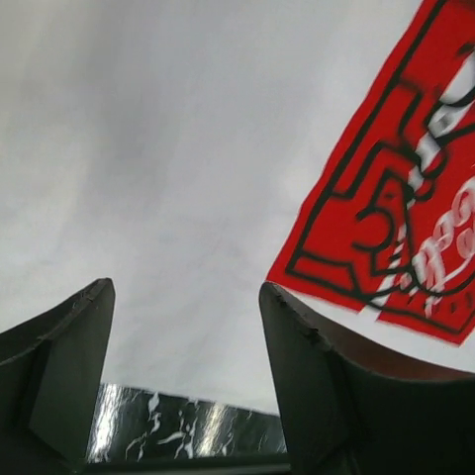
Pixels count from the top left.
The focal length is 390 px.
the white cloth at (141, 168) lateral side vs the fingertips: left
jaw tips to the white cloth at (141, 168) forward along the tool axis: 10 cm
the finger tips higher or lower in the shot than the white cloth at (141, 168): lower
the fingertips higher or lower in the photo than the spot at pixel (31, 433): higher
